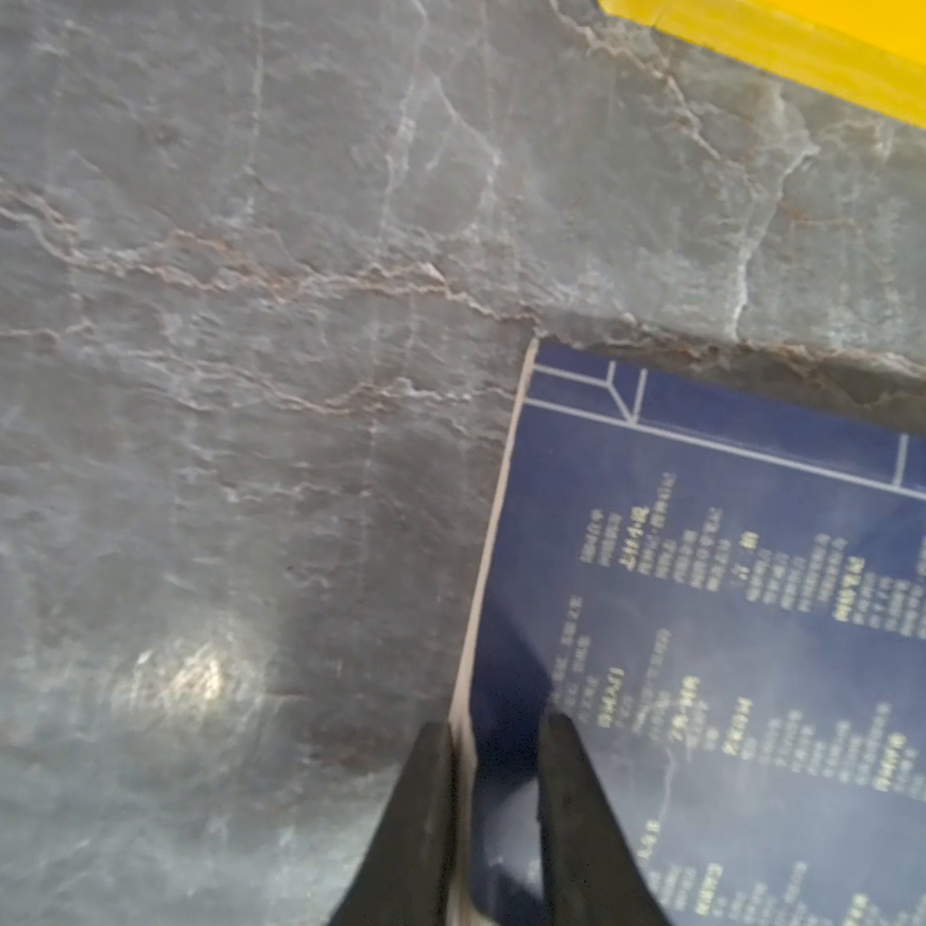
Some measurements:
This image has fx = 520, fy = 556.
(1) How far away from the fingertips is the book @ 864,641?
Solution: About 7.4 cm.
